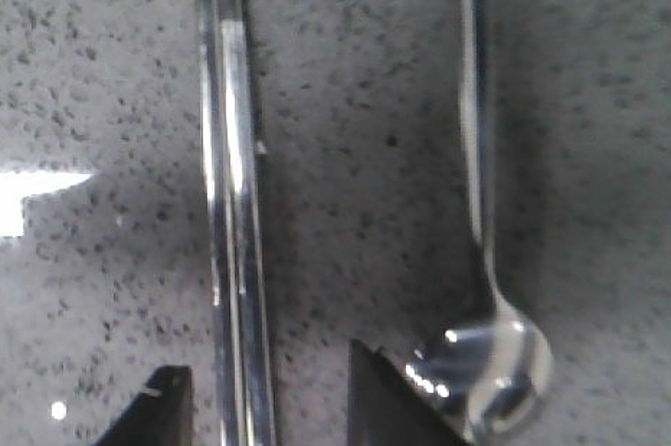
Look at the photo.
- TCP centering move for the shiny silver utensil near (229,137): 1.1cm left, 3.3cm up
